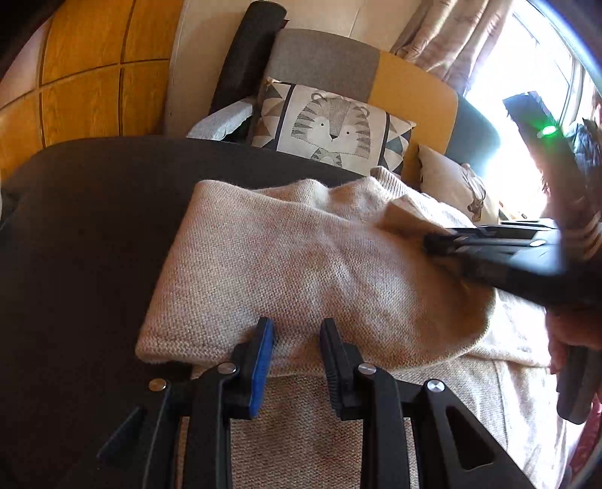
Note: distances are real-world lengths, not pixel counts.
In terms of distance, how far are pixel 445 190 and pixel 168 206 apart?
32.72 inches

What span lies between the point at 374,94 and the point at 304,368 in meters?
0.879

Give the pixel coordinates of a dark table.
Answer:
(87, 233)

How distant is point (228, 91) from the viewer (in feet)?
2.213

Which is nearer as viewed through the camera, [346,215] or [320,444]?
[320,444]

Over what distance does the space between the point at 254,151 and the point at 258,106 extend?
50.7cm

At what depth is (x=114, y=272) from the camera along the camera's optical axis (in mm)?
132

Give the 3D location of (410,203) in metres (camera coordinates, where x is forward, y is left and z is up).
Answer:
(0.206, -0.113, 0.060)

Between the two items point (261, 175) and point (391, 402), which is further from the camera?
point (261, 175)

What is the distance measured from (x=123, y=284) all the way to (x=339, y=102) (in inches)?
29.34

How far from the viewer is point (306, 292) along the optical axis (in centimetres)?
14.1

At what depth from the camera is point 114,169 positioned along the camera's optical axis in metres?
0.214

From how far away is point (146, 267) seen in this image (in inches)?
5.62

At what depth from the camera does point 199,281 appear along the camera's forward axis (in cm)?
12.1

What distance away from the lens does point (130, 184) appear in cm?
20.0

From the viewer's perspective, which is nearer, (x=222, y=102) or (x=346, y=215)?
(x=346, y=215)

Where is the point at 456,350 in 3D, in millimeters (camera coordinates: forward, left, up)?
(122, -108, -58)

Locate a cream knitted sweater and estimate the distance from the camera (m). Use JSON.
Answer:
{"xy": [301, 256], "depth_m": 0.160}

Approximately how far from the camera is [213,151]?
279mm
